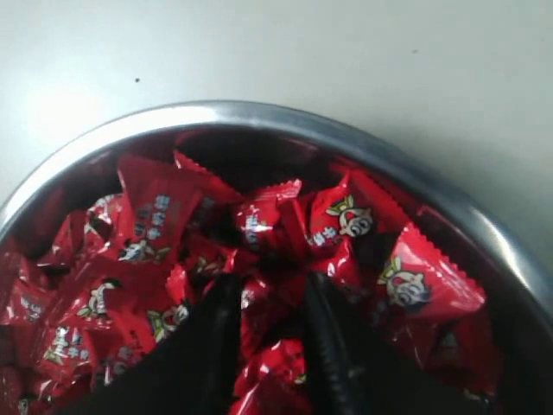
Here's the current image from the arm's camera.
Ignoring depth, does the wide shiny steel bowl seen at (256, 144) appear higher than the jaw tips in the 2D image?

yes

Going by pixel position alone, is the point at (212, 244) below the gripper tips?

no

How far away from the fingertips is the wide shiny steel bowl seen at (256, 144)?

5.0 cm

